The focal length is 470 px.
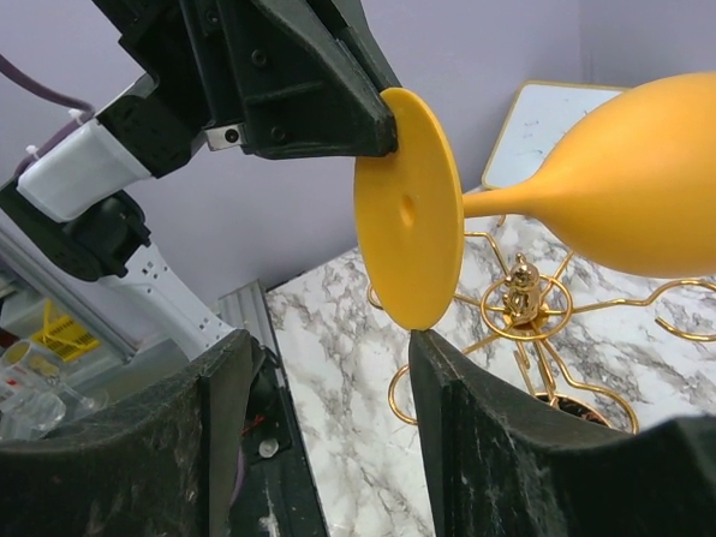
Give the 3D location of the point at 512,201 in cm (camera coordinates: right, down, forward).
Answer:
(5.1, -2.2, 15.8)

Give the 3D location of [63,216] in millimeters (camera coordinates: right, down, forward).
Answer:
(-280, -49, 442)

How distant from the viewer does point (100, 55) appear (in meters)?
0.648

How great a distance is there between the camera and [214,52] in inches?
7.85

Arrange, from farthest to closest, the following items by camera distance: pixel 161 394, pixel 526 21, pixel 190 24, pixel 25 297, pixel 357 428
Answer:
pixel 25 297
pixel 526 21
pixel 357 428
pixel 190 24
pixel 161 394

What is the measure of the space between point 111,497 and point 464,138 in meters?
0.932

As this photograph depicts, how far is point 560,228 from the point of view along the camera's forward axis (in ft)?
0.542

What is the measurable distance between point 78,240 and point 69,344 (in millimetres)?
1850

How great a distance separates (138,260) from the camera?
1.686ft

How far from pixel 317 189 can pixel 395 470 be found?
0.507 metres

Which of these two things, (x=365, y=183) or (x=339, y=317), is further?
(x=339, y=317)

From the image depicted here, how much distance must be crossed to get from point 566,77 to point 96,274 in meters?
0.877

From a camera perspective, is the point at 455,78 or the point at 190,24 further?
the point at 455,78

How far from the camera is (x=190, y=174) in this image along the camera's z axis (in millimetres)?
789

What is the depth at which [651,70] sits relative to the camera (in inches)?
29.91

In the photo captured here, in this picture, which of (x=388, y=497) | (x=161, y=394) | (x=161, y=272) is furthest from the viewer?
(x=388, y=497)

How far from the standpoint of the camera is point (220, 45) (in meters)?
0.198

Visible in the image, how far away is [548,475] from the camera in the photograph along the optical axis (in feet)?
0.164

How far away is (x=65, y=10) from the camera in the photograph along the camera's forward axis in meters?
0.608

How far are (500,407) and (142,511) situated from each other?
6.0 cm

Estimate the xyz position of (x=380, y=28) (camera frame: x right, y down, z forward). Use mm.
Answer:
(35, -378, 748)

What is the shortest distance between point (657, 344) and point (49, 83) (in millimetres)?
887

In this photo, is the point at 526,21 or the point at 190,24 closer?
the point at 190,24
